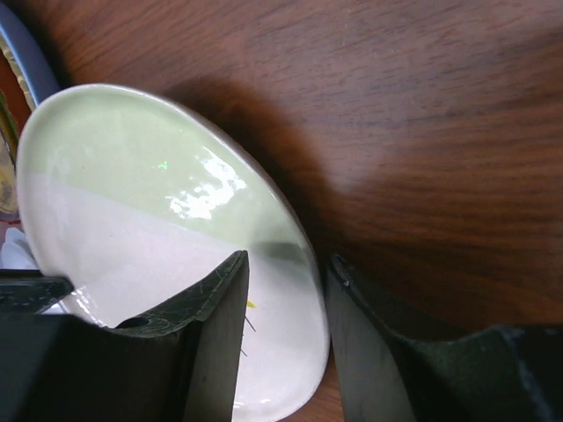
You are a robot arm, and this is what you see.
depth to the spot at pixel 30,301: 9.1 in
the spot at pixel 290,182 minus the spot at pixel 346,316 depth: 2.6 in
sensor-to-spot at pixel 411,149 distance: 4.5 in
